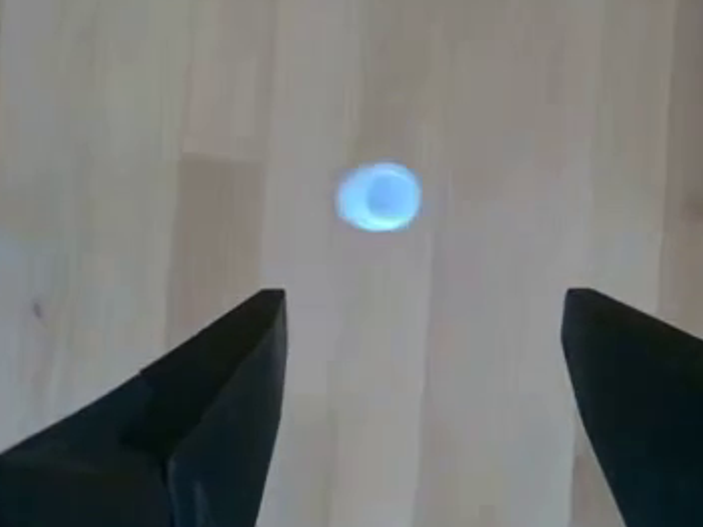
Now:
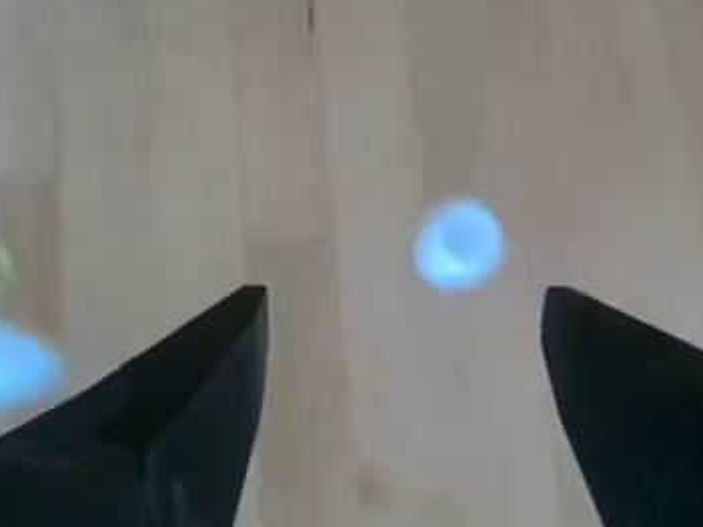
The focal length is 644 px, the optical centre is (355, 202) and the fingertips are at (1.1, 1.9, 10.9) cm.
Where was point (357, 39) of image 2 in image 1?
out of view
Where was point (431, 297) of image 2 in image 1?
[348, 236]
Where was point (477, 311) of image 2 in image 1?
[387, 255]
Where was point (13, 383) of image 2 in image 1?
out of view
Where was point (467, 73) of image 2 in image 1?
[417, 30]
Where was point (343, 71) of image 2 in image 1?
[299, 5]
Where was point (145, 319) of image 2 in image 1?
[72, 214]
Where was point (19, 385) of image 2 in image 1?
out of view
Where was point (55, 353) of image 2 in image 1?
out of view
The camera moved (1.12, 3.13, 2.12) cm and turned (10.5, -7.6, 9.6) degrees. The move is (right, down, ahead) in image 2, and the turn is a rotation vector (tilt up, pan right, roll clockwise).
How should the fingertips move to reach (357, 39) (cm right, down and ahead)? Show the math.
In image 1: out of view, so can't triangulate
Depth ≈ 34.8 cm
Right of the camera = (x − centre x) × depth / focal length = (357 − 355) × 34.8 / 644 = 0.1 cm
Down from the camera = (y − centre y) × depth / focal length = (39 − 202) × 34.8 / 644 = -8.8 cm
Offset = (right, down, depth) − fingertips = (0.1, -8.8, 34.8) − (1.1, 1.9, 10.9) = (-1.0, -10.7, 23.9) cm
Between the fingers? no
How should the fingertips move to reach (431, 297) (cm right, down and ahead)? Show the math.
In image 1: (348, 236)
Lens distortion: small
Corrected for the turn = (348, 236) rotated by (-10.5, 7.6, -9.6) degrees = (451, 351)
Parallax in y = 351 − 297 = 54 px
Pixels from centre = 351 − 202 = 149 px
Depth = (focal length × move down − pixels from centre × move ahead) / parallax = (644 × 3.13 − 149 × 2.12) / 54 = (2015.72 − 315.88) / 54 = 1699.84 / 54 = 31.5 cm
Right of the camera = (x − centre x) × depth / focal length = (431 − 355) × 31.5 / 644 = 3.7 cm
Down from the camera = (y − centre y) × depth / focal length = (297 − 202) × 31.5 / 644 = 4.6 cm
Offset = (right, down, depth) − fingertips = (3.7, 4.6, 31.5) − (1.1, 1.9, 10.9) = (2.6, 2.7, 20.6) cm
Between the fingers? no
